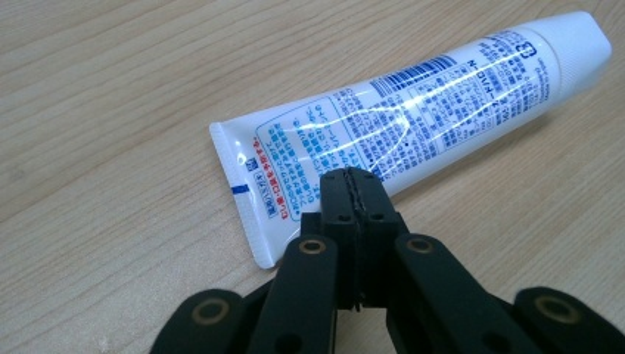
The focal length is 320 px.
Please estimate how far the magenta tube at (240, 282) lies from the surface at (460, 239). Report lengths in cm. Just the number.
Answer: not visible
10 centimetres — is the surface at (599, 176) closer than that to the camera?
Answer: no
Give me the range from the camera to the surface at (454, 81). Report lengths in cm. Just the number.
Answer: 12.1
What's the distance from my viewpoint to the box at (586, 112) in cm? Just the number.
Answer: not in view
